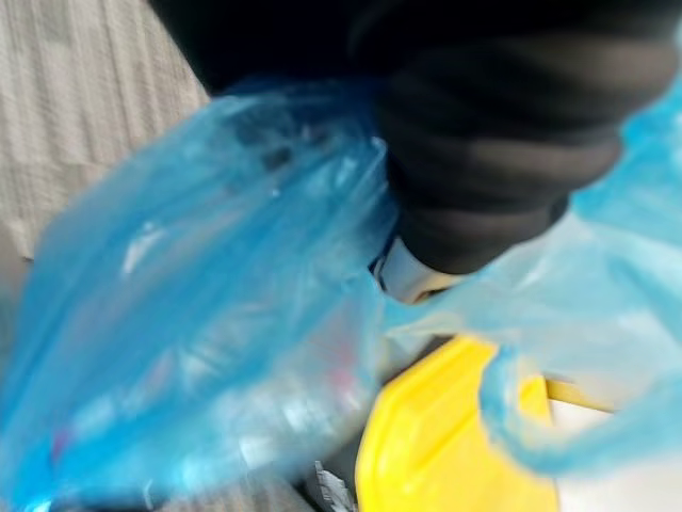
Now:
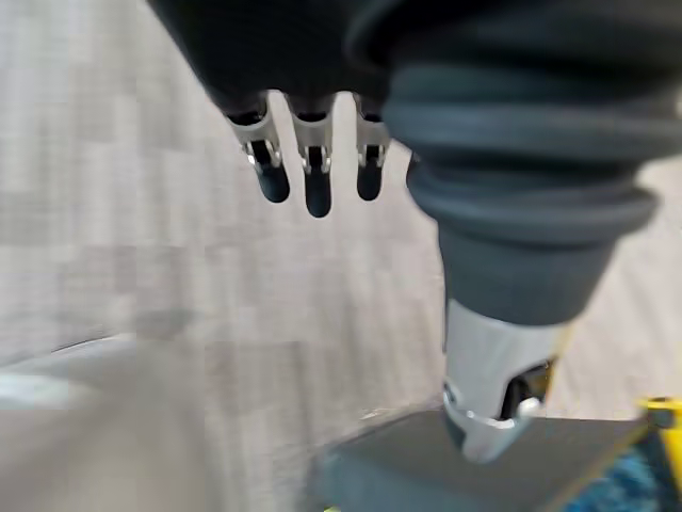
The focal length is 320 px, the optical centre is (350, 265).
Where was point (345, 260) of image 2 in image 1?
hidden
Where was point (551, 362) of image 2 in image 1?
moved
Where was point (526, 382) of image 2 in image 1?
moved
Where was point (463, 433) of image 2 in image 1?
moved
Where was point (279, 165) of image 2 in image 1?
moved
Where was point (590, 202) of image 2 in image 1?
moved
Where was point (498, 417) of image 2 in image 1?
moved
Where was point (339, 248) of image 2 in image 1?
hidden
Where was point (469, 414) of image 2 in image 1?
moved
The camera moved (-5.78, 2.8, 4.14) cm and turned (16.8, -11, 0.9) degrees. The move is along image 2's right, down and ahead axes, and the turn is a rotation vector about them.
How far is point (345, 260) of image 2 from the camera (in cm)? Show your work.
Match in image 1: hidden, so can't triangulate
Depth by eye ≈ 66.2 cm
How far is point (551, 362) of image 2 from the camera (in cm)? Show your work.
Match in image 1: it moved, so can't triangulate
Depth by eye ≈ 10.8 cm
